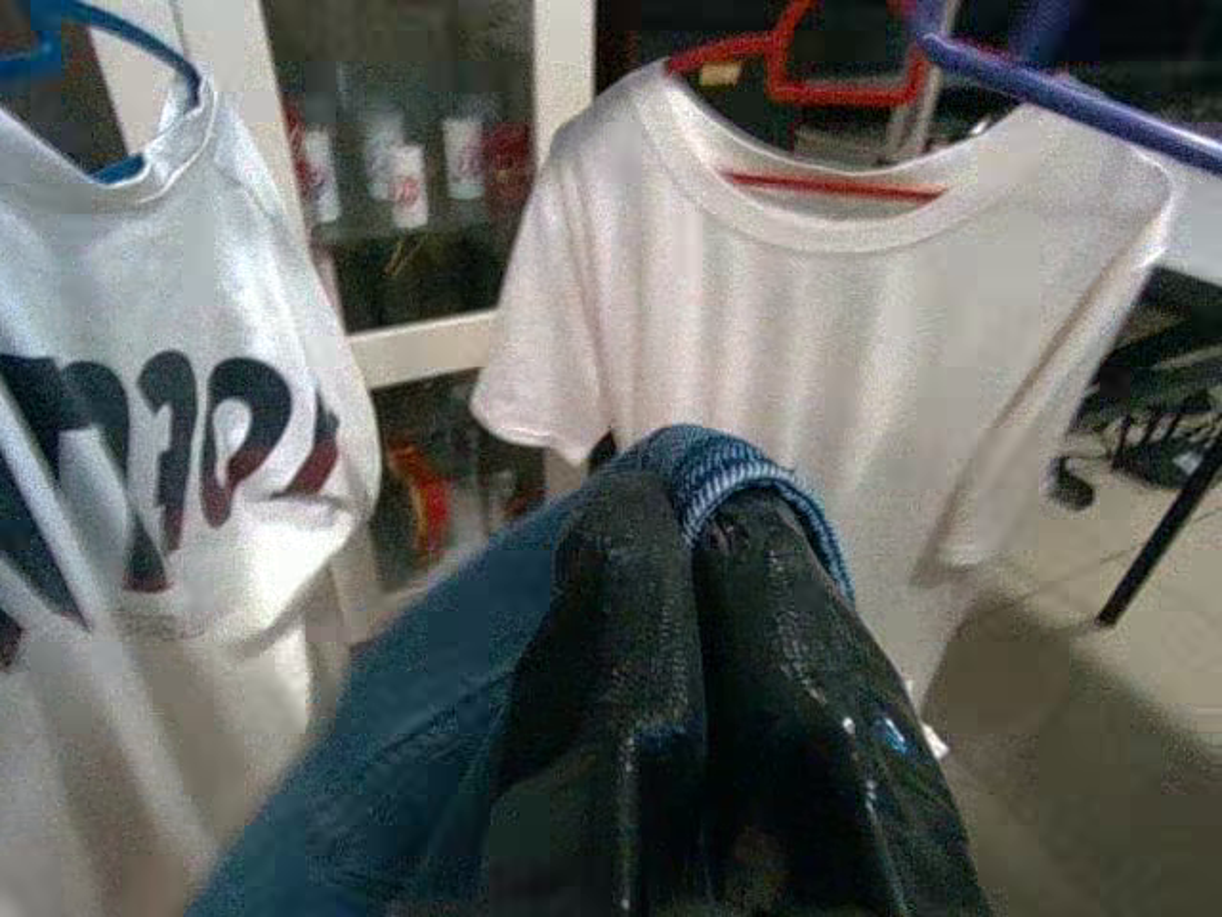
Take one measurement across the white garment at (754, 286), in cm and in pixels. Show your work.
Real span ≈ 34.1 cm
Edges: (541, 178), (1057, 440)
Span in the image = √((1057 - 541)² + (440 - 178)²) = 579 px
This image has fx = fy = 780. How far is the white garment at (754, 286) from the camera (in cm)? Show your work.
Distance from the camera = focal length · real span / span in the image = 780 · 34.1 / 579 = 45.9 cm
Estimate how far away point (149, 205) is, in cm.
35.0
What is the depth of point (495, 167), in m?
0.815
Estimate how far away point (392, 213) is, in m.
0.775
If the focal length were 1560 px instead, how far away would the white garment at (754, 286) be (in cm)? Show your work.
Distance from the camera = focal length · real span / span in the image = 1560 · 34.1 / 579 = 91.9 cm
